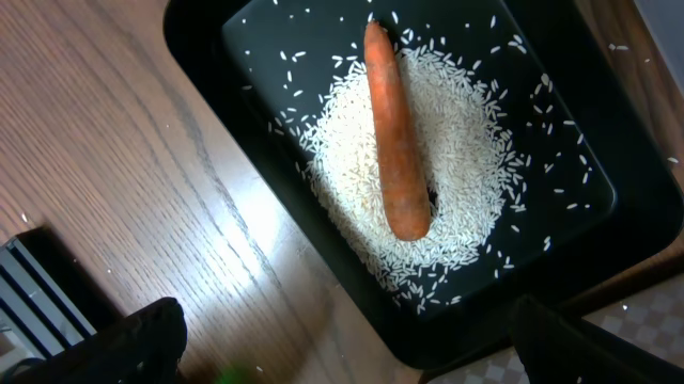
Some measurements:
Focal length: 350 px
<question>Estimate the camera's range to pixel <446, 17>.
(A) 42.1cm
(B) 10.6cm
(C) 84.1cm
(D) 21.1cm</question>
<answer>D</answer>
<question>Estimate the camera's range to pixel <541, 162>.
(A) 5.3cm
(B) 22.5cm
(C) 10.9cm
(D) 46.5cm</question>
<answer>B</answer>
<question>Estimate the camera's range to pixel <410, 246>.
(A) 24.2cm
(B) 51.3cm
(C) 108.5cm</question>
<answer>A</answer>
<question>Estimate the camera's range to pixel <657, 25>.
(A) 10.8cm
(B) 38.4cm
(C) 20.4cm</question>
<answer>C</answer>
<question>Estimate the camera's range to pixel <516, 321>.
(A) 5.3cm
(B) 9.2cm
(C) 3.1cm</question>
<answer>B</answer>
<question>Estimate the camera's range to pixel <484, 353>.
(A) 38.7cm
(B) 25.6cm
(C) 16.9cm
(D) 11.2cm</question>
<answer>B</answer>
